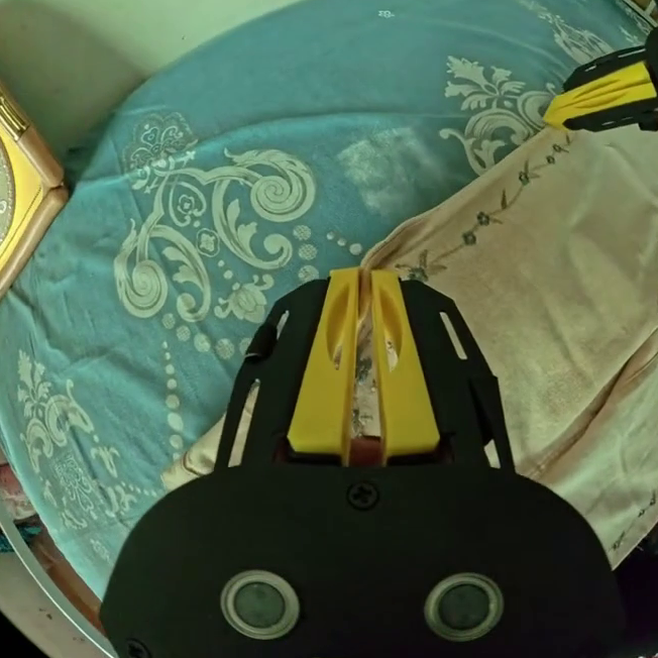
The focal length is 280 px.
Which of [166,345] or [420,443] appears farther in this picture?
[166,345]

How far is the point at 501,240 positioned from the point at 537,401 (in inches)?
6.47

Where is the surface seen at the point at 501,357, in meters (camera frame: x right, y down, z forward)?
(0.153, 0.030, 0.226)

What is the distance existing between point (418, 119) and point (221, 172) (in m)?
0.231

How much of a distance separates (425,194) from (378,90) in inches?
6.06

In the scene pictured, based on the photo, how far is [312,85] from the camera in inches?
10.42

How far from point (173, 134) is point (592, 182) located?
55.8 cm

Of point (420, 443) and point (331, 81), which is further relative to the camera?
point (331, 81)

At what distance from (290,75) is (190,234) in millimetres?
239

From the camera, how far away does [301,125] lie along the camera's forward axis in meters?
0.265

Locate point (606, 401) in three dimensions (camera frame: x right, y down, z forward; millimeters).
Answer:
(281, 91, 202)

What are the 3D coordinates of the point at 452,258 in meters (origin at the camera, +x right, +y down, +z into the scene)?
(0.117, -0.065, 0.247)

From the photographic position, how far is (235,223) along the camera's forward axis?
0.270 metres

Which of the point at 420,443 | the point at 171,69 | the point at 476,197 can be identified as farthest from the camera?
the point at 171,69

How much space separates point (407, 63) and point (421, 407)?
1.345 ft

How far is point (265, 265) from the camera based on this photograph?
0.265 metres

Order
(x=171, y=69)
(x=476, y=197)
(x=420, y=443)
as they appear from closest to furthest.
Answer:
1. (x=420, y=443)
2. (x=476, y=197)
3. (x=171, y=69)

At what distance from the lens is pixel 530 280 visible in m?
0.232

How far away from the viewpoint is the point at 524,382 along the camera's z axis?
222 mm

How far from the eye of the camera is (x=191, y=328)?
10.67 inches

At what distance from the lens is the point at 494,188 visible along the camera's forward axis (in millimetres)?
244

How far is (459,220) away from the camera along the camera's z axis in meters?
0.247
